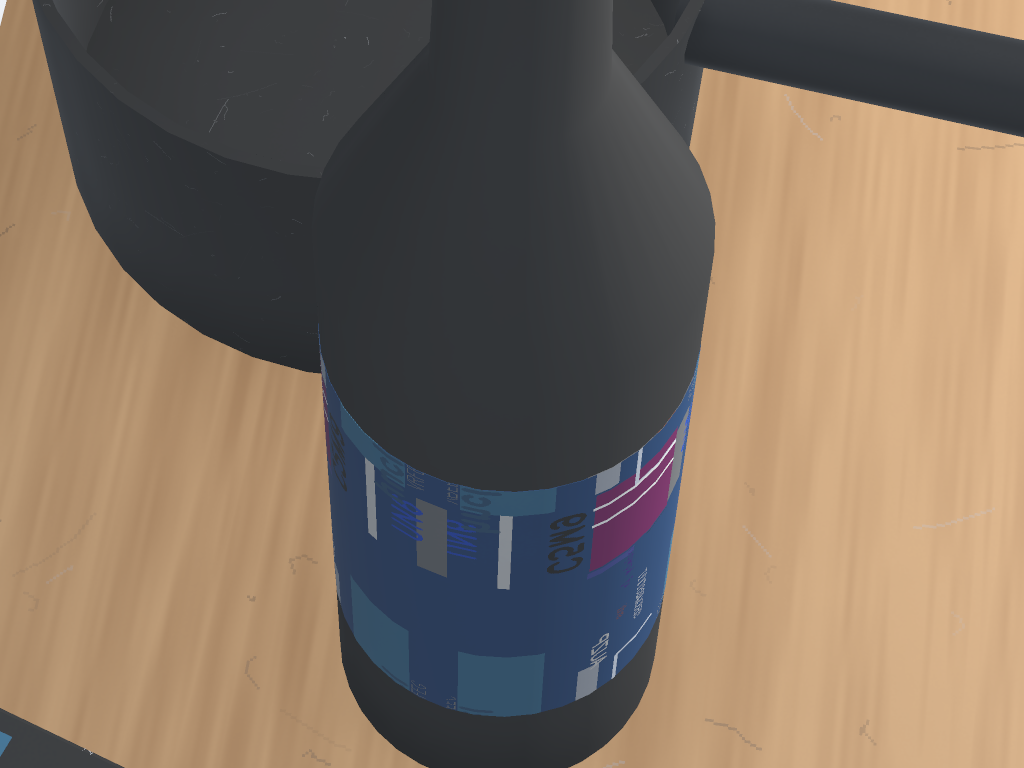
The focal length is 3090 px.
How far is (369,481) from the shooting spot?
0.617 meters

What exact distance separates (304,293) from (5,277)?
93 millimetres

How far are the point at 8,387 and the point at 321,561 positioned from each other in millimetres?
93

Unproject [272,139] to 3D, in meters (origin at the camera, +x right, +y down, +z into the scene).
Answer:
(-0.063, -0.064, 0.808)

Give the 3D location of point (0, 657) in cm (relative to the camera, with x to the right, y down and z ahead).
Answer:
(-12.2, 6.5, 73.9)

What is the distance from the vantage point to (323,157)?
0.806m

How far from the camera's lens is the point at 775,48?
715 mm

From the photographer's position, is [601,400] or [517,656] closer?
[601,400]

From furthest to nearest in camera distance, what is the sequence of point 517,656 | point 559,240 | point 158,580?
point 158,580 > point 517,656 > point 559,240

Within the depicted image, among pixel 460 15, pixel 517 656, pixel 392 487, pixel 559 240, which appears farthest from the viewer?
pixel 517 656

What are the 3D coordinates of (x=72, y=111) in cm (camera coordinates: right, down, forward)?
(-10.6, -6.6, 74.5)

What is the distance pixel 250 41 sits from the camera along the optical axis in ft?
2.700

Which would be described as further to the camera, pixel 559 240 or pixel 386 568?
pixel 386 568

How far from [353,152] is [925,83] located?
185mm

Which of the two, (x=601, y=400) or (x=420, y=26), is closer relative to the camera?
(x=601, y=400)

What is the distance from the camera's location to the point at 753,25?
2.350 ft

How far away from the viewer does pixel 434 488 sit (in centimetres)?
60.0

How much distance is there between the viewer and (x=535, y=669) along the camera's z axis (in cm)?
67.0

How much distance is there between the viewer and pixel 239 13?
0.827 meters

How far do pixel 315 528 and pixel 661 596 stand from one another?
103mm

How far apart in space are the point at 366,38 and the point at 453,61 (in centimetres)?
31.0

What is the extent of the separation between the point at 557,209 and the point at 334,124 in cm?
27.9

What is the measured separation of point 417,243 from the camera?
1.803 feet
